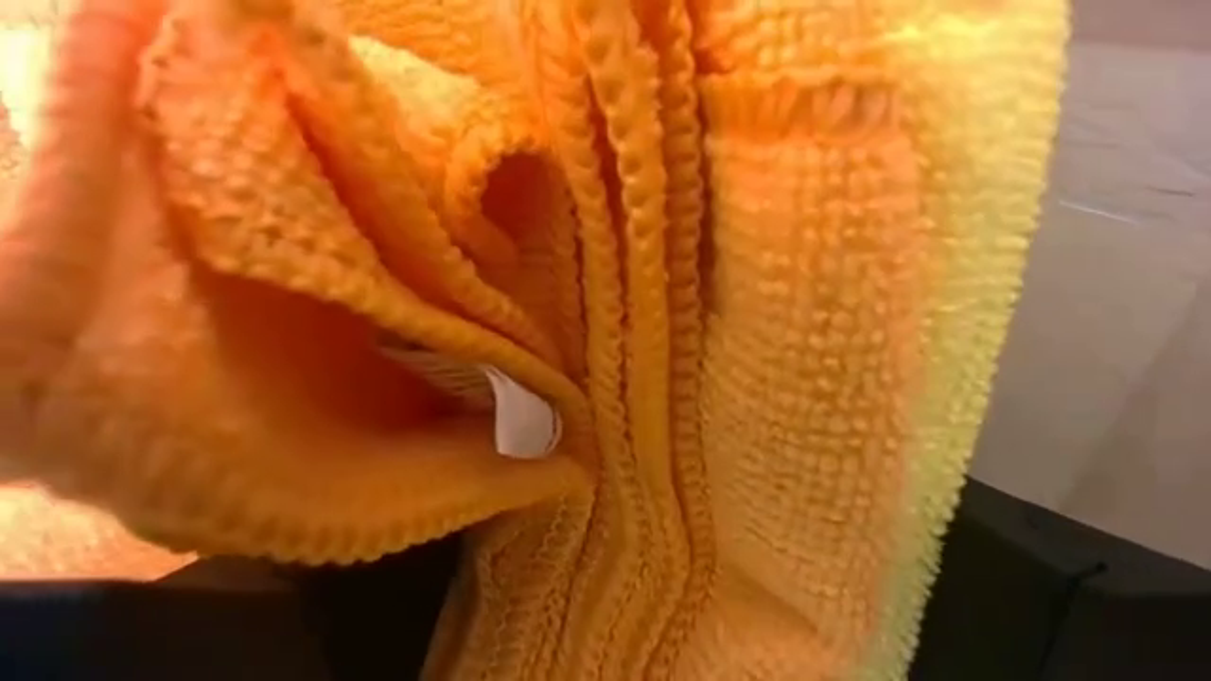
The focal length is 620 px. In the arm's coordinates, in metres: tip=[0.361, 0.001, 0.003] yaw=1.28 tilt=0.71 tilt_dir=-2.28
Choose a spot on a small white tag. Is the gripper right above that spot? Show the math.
Small white tag: at (515, 417)
Spot straight below the gripper: (664, 447)
Offset right in the picture ~ 0.006 m (measured in the arm's xy plane; from this camera angle, the point appears left of the landing spot)
Offset up in the picture ~ 0.013 m
Picture right, in the arm's axes = (cos(yaw), sin(yaw)) = (cos(1.28), sin(1.28)) = (0.287, 0.958)
Picture up, in the arm's axes = (-sin(yaw), cos(yaw)) = (-0.958, 0.287)
Move = offset right * picture right + offset up * picture up = 0.006 * (0.287, 0.958) + 0.013 * (-0.958, 0.287) = (-0.011, 0.009) m
Goal = tip + move = (0.361, 0.001) + (-0.011, 0.009) = (0.350, 0.010) m
Length of the move = sqrt((-0.011)**2 + 0.009**2) = 0.014 m
Lined up (within 0.02 m)? 0.014 < 0.02, so yes
